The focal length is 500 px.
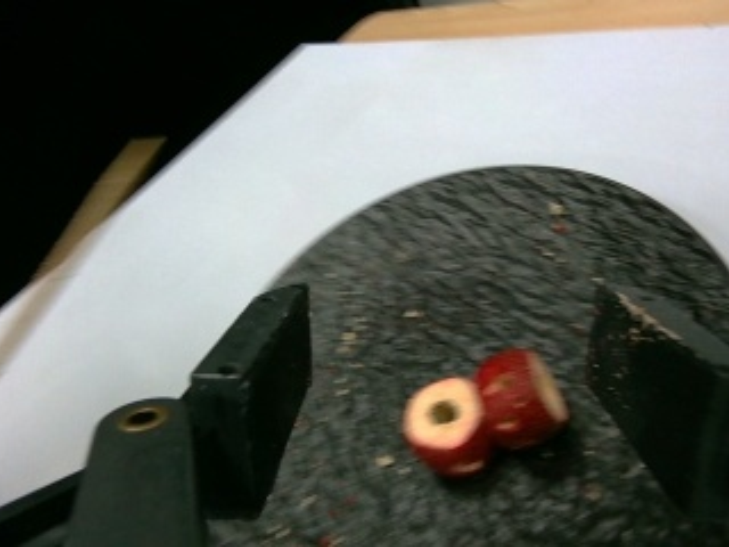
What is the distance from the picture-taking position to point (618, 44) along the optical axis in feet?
0.932

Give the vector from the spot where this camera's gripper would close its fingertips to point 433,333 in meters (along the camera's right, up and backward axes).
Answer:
(0.010, -0.019, -0.095)

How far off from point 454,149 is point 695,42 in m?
0.143

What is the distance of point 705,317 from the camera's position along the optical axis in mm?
144

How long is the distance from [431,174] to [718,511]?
245 millimetres

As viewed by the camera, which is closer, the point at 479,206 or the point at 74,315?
the point at 479,206

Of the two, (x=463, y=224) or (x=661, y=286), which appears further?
(x=463, y=224)

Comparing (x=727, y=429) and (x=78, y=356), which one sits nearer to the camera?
(x=727, y=429)

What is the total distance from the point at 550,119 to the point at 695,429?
24.1 centimetres

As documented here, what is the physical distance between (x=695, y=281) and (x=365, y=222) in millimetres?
152

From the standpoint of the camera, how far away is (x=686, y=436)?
0.223 ft

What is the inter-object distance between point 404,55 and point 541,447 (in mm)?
352

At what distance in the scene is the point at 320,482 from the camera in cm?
18.8

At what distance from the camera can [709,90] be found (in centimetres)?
22.7

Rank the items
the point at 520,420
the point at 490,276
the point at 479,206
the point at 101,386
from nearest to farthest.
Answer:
the point at 520,420 → the point at 490,276 → the point at 479,206 → the point at 101,386

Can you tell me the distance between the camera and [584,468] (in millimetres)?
143

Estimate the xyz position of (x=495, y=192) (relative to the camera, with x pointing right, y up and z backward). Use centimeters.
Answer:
(6.1, 3.8, -22.6)

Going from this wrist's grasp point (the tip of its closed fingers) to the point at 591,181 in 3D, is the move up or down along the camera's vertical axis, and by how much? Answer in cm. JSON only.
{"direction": "up", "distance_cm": 4.5}

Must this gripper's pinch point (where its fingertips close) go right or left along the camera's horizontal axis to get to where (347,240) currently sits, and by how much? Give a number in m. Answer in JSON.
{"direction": "left", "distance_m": 0.027}

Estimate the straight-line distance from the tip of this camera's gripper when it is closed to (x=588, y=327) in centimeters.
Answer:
8.6

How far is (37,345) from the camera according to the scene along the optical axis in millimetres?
395

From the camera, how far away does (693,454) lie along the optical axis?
0.067 meters

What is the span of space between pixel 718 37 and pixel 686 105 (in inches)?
2.22

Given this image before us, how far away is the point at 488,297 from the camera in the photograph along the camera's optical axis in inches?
7.96

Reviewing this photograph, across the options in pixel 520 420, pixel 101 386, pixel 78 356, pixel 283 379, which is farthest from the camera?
pixel 78 356

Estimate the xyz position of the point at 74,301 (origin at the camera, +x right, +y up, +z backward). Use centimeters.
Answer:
(-22.9, -2.3, -41.4)

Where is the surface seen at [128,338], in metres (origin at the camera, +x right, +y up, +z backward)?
(-0.154, -0.043, -0.340)
